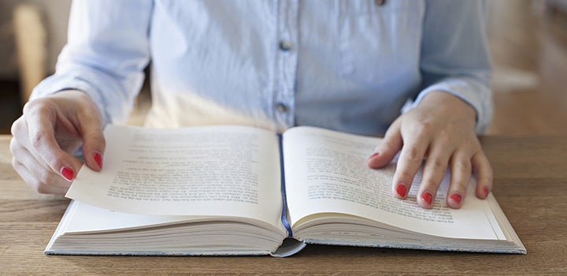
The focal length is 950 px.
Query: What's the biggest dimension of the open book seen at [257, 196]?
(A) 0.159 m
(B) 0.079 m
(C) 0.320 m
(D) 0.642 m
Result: C
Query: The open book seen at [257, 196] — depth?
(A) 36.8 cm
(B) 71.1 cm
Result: B
